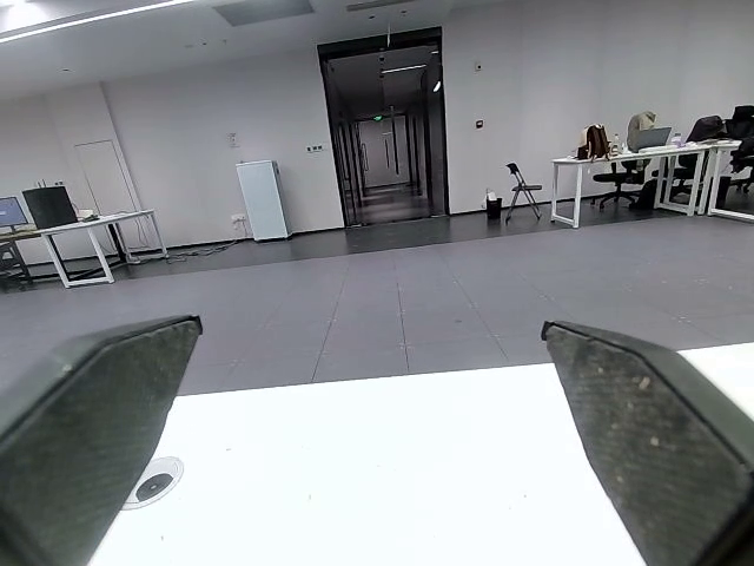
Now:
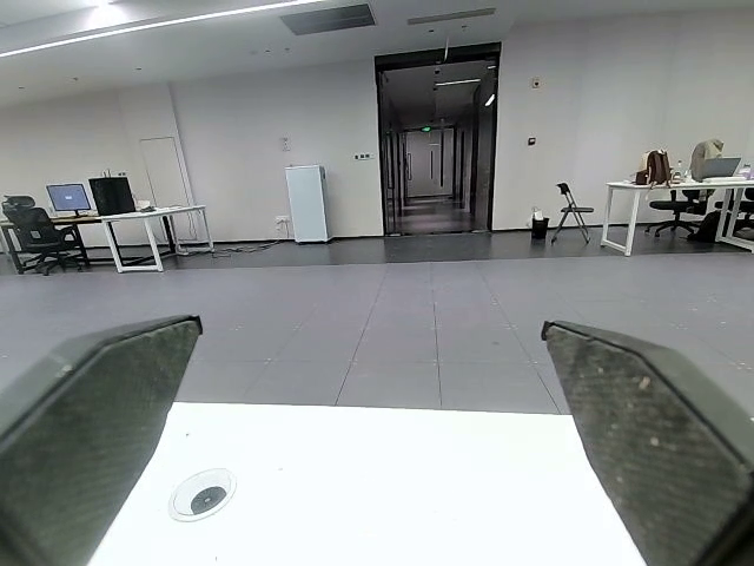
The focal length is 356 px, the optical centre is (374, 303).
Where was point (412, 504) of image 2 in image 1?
[360, 462]
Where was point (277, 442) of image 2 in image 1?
[227, 425]
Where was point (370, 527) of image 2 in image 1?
[319, 489]
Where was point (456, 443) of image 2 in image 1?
[403, 404]
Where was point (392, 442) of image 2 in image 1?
[342, 411]
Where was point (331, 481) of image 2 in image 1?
[282, 453]
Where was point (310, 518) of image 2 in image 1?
[260, 489]
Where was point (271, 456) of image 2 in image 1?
[221, 439]
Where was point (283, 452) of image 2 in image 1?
[233, 433]
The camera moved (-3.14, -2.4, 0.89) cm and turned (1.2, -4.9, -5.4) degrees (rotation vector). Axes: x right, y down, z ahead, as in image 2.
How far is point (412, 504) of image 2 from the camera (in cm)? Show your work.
Same point in image 1: (360, 462)
Lens distortion: small
With the camera's turn undone = (360, 462) rotated by (-1.2, 4.9, 5.4) degrees = (375, 470)
Shift in x = 375 − 412 = -37 px
Pixels from centre = 375 − 374 = 1 px
Depth = (focal length × move right − pixels from centre × move ahead) / shift = (356 × (-3.14) − 1 × 0.89) / (-37) = (-1117.84 − 0.89) / (-37) = -1118.73 / (-37) = 30.2 cm
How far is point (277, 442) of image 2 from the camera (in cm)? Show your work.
Same point in image 1: (227, 425)
Lens distortion: small
With the camera's turn undone = (227, 425) rotated by (-1.2, 4.9, 5.4) degrees = (250, 417)
Shift in x = 250 − 277 = -27 px
Pixels from centre = 250 − 374 = -124 px
Depth = (focal length × move right − pixels from centre × move ahead) / shift = (356 × (-3.14) − (-124) × 0.89) / (-27) = (-1117.84 − (-110.36)) / (-27) = -1007.48 / (-27) = 37.3 cm
